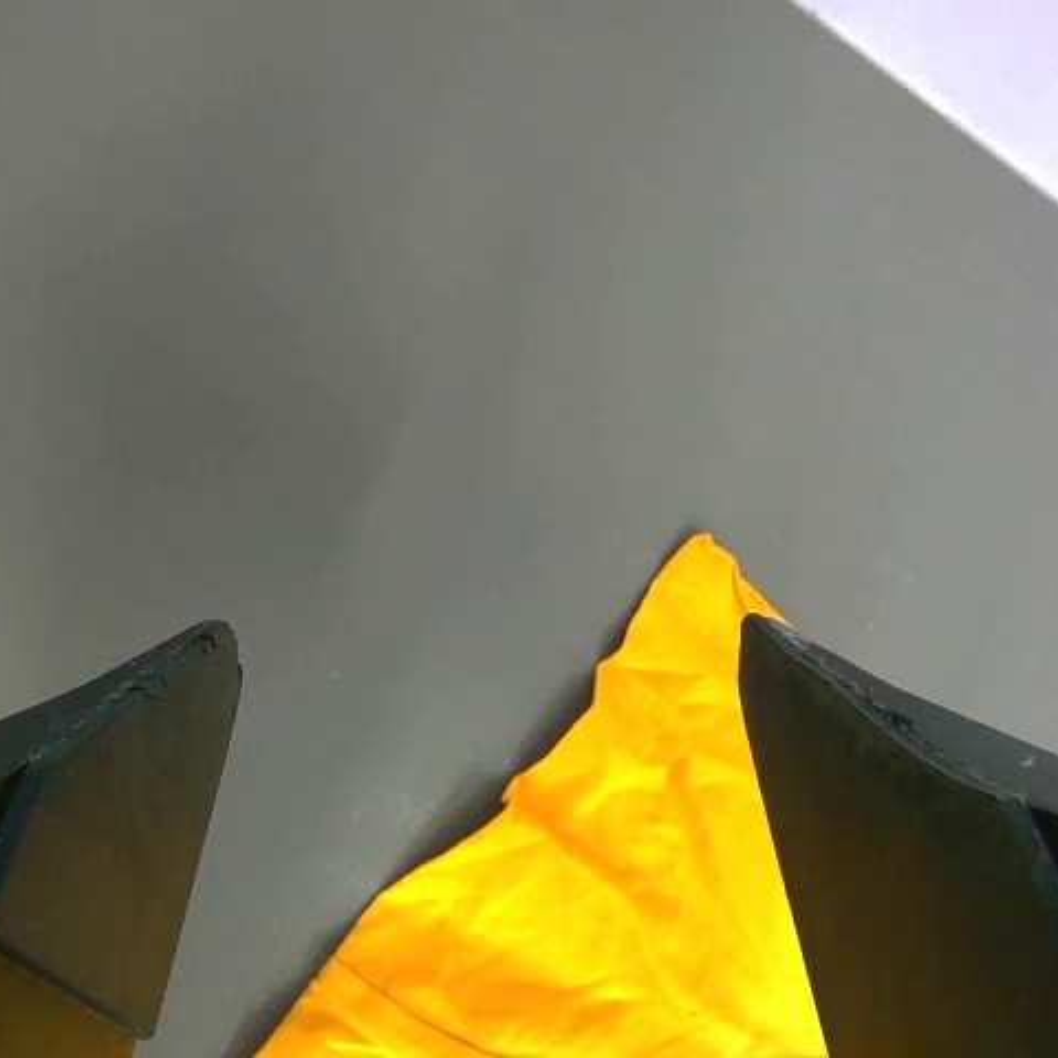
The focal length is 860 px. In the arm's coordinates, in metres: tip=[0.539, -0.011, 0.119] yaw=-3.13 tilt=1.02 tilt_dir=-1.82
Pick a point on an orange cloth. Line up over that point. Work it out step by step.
Orange cloth: at (611, 920)
Where the gripper would land: (358, 631)
Offset right in the picture ≈ 0.078 m
Offset up in the picture ≈ -0.087 m
Picture right, in the arm's axes = (cos(yaw), sin(yaw)) = (cos(-3.13), sin(-3.13)) = (-1.000, -0.012)
Picture up, in the arm's axes = (-sin(yaw), cos(yaw)) = (0.012, -1.000)
Move = offset right × picture right + offset up × picture up = 0.078 × (-1.000, -0.012) + (-0.087) × (0.012, -1.000) = (-0.079, 0.086) m
New position = tip + move = (0.539, -0.011) + (-0.079, 0.086) = (0.460, 0.075) m
Distance to move = √((-0.079)² + 0.086²) = 0.117 m
Already lined up (within 0.02 m)? 0.117 ≥ 0.02, so no
